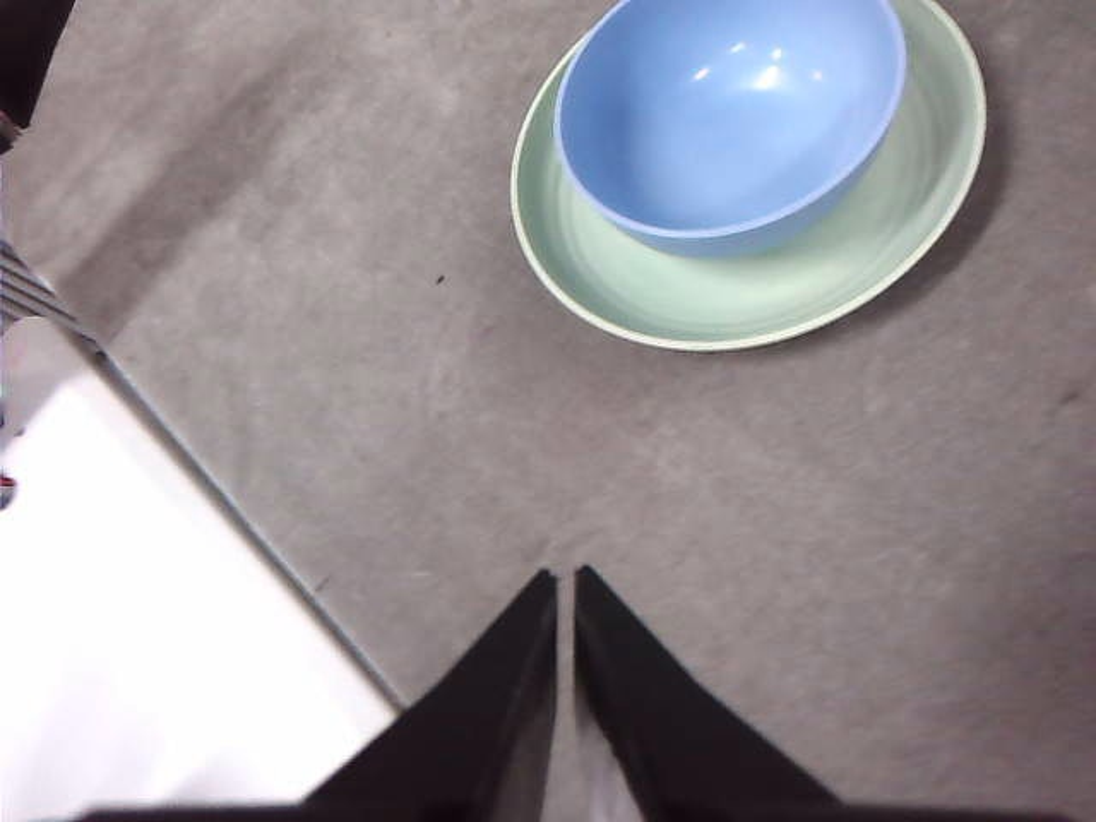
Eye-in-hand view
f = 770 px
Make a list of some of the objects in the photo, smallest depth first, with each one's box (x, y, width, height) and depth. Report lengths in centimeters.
light green plate: [510, 0, 476, 351], 31.3 cm
blue bowl: [555, 0, 351, 257], 36.5 cm

